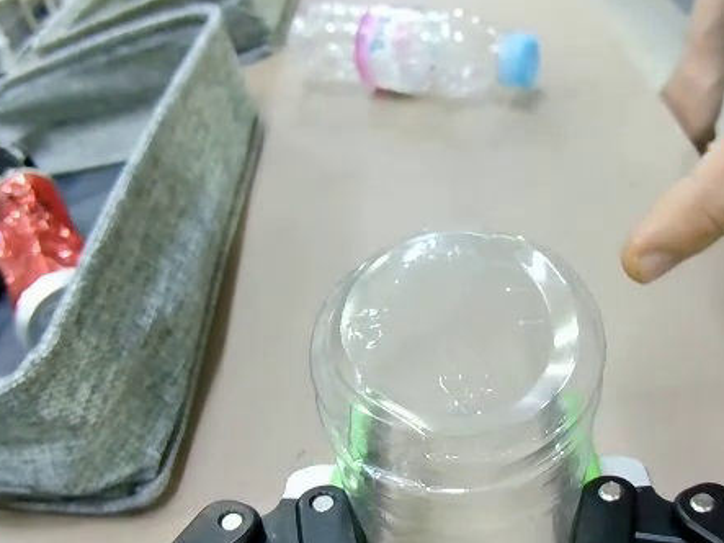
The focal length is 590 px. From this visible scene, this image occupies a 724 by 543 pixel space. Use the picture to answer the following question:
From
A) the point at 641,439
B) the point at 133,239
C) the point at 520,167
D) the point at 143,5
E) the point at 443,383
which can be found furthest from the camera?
the point at 143,5

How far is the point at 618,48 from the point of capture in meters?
0.377

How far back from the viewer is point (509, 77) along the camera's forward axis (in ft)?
1.075

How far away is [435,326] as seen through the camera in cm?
11.4

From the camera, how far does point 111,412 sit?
187 mm

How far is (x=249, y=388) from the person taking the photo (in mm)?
239

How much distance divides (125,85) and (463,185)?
24.4cm

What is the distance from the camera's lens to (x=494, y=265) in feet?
0.390

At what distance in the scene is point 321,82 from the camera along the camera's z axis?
41.0 centimetres

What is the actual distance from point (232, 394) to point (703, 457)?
18.0 cm

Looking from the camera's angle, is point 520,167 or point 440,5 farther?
point 440,5

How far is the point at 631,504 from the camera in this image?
0.103m

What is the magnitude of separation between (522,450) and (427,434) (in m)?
0.017

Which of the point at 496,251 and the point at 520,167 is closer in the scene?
the point at 496,251

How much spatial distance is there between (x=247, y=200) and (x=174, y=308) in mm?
114

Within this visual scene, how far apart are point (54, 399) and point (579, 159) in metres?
0.266

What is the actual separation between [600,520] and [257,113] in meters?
0.336

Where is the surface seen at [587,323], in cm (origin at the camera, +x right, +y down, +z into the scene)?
(4.2, 1.0, 10.8)

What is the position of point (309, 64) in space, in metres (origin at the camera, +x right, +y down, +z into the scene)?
(-0.038, -0.142, 0.399)

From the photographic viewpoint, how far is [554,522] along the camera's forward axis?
11.5cm

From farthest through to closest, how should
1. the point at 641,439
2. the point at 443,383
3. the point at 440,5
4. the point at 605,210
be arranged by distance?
the point at 440,5 → the point at 605,210 → the point at 641,439 → the point at 443,383

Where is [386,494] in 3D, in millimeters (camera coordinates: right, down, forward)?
(4, 44, 113)

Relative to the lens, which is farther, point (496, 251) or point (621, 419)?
point (621, 419)
